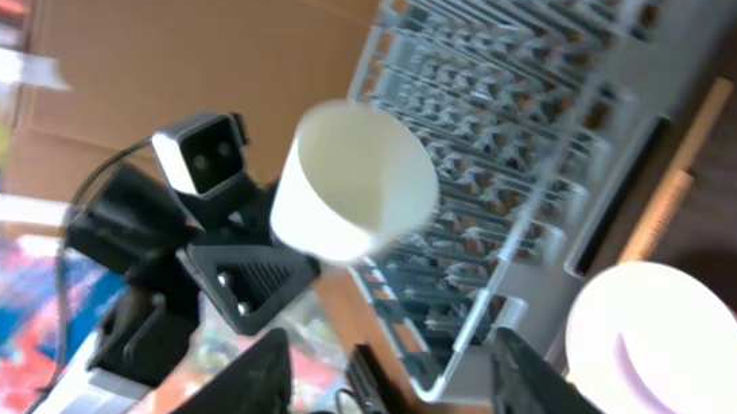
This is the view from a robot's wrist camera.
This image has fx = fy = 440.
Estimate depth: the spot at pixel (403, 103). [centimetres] 73.4
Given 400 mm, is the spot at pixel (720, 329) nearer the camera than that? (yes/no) Yes
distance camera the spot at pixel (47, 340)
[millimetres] 970
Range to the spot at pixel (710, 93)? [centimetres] 31.9
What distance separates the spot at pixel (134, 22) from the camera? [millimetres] 771
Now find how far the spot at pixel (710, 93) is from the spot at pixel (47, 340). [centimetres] 121.6
